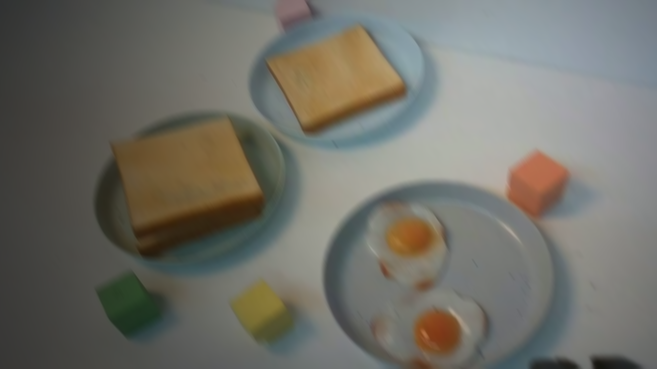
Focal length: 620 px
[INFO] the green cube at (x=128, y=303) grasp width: 38 millimeters
